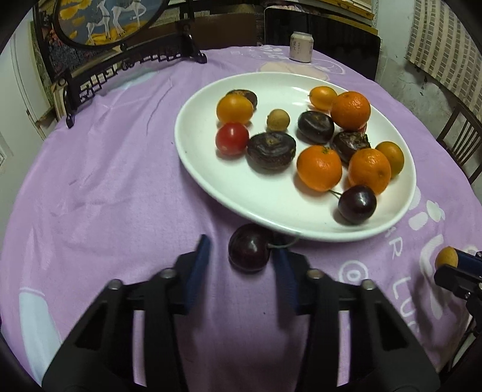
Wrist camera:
- relative depth the drink can located at (301, 48) wrt the dark cherry located at (249, 250) (inches): 10.3
- dist the drink can located at (301, 48) to the surface at (251, 144) (inches): 17.1
- camera-to-longan located at (278, 120) distance (inches): 6.8
- the surface at (148, 277) depth value (inches): 4.2
